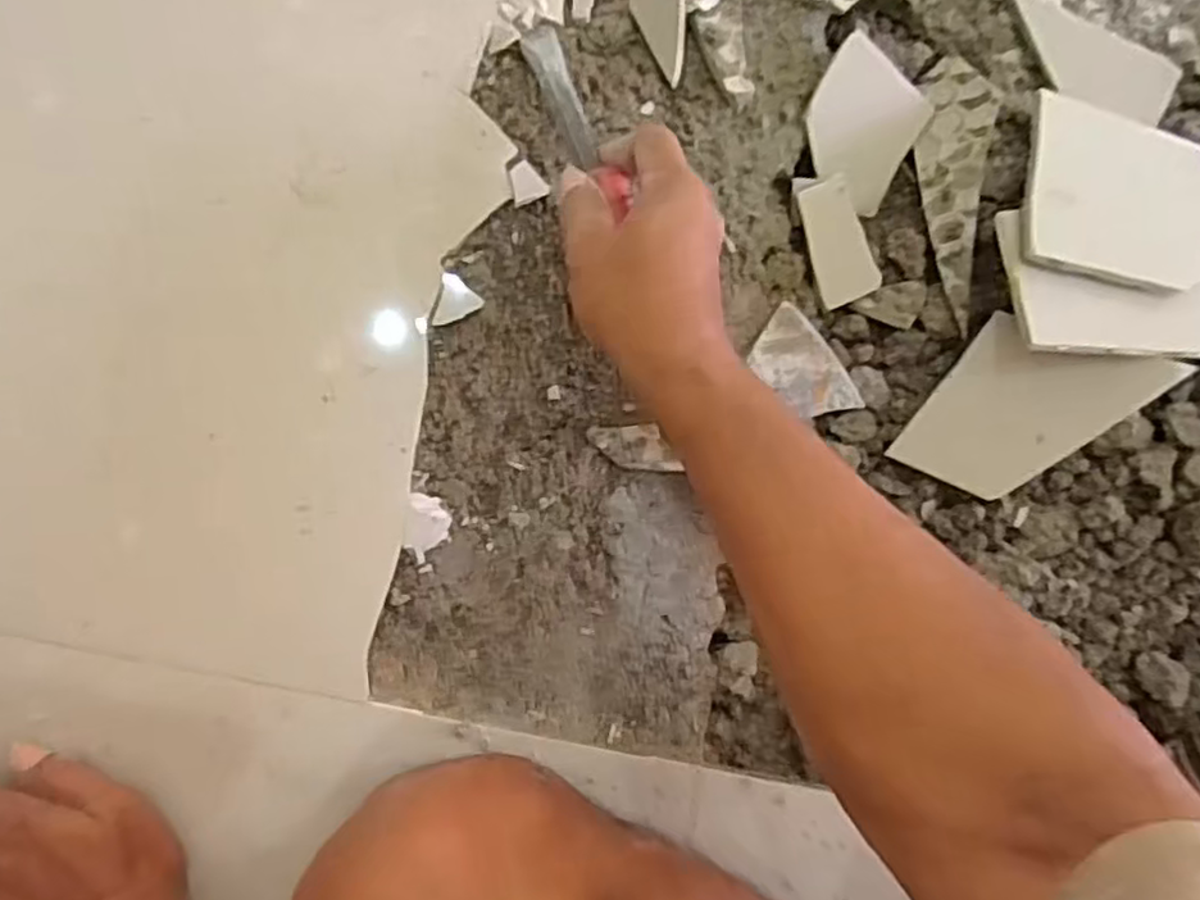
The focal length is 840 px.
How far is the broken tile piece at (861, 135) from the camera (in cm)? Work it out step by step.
Edges: (888, 57), (820, 180)
Real size ≈ 8.9 cm
Apparent size = √((888 − 820)² + (180 − 57)²) = 141 px
Distance = focal length × real size / apparent size = 840 × 8.9 / 141 = 53.0 cm
